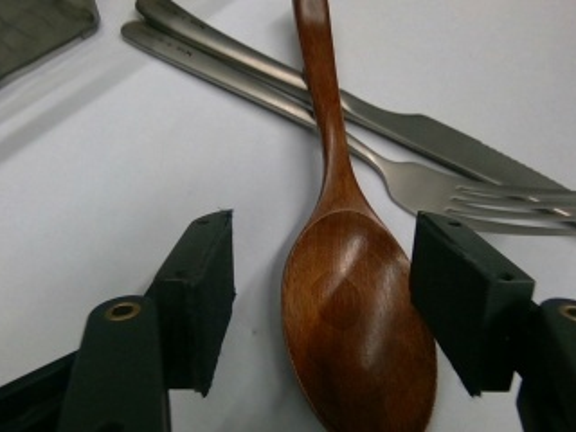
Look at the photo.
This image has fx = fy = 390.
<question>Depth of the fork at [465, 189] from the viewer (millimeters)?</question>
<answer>144</answer>
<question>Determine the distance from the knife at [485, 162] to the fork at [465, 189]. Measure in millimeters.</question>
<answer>16</answer>
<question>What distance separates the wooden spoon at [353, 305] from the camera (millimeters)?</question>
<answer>96</answer>
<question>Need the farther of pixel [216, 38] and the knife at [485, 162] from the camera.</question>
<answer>pixel [216, 38]</answer>
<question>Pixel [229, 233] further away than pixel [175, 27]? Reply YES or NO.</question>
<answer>NO</answer>
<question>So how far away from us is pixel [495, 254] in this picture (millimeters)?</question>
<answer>75</answer>
